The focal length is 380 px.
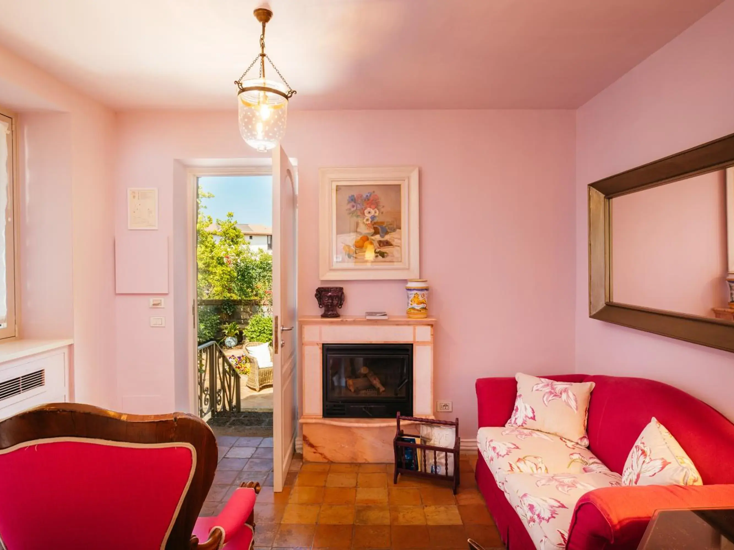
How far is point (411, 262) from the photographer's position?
10.0 feet

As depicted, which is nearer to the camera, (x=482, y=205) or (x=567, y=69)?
(x=567, y=69)

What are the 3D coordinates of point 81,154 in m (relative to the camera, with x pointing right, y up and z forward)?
(-2.08, 0.88, 2.80)

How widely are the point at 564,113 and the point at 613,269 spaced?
1.36 metres

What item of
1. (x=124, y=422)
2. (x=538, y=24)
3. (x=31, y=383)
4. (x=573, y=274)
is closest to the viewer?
(x=124, y=422)

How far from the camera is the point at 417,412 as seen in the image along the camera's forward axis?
2920 millimetres

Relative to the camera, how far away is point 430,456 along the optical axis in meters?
2.61

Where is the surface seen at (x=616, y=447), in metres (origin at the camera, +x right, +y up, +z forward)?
(1.33, -0.92, 1.99)

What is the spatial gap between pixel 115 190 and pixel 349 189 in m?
1.92

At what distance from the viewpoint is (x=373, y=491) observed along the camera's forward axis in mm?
2539

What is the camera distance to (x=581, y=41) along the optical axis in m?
2.12

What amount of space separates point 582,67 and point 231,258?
10.1 feet

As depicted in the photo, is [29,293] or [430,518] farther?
[29,293]

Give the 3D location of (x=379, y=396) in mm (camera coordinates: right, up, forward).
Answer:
(103, -949, 2960)

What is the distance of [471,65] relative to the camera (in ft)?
7.76

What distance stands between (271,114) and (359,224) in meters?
1.40

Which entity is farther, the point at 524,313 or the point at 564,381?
the point at 524,313

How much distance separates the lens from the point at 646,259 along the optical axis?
220cm

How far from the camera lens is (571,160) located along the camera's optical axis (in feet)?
9.96

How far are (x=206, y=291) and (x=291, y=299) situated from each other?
940mm

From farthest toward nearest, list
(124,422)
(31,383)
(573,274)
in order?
(573,274), (31,383), (124,422)

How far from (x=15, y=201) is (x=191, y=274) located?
1.25 m

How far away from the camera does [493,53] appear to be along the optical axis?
2234mm
